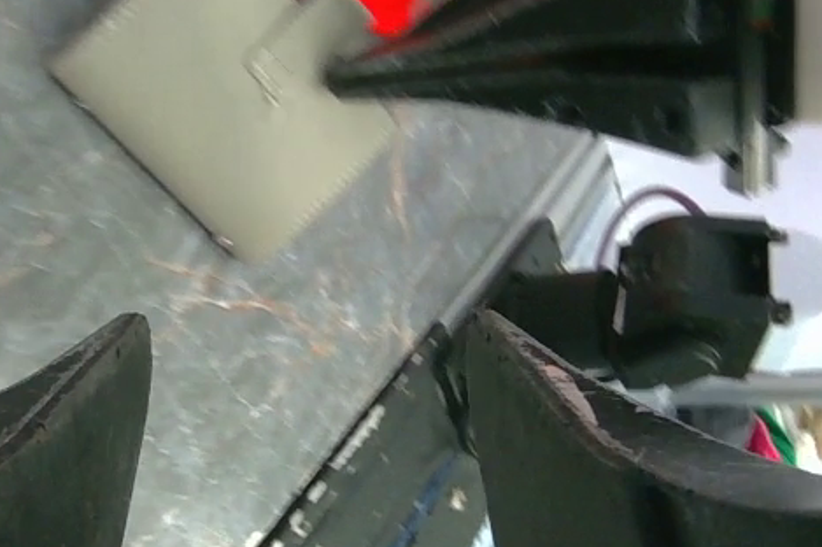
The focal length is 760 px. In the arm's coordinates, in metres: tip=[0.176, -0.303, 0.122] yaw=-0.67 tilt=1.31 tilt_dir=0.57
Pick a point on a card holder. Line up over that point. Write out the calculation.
Card holder: at (200, 93)
Where the gripper would land: (2, 367)
Gap right in the picture ≈ 0.041 m
Gap up in the picture ≈ 0.091 m
Picture right, in the arm's axes = (cos(yaw), sin(yaw)) = (cos(-0.67), sin(-0.67)) = (0.784, -0.621)
Picture up, in the arm's axes = (-sin(yaw), cos(yaw)) = (0.621, 0.784)
Move = gap right × picture right + gap up × picture up = 0.041 × (0.784, -0.621) + 0.091 × (0.621, 0.784) = (0.089, 0.046) m
Goal = tip + move = (0.176, -0.303) + (0.089, 0.046) = (0.265, -0.257) m
Length of the move = √(0.089² + 0.046²) = 0.100 m
Lined up before the move (within 0.02 m)? 0.100 ≥ 0.02, so no
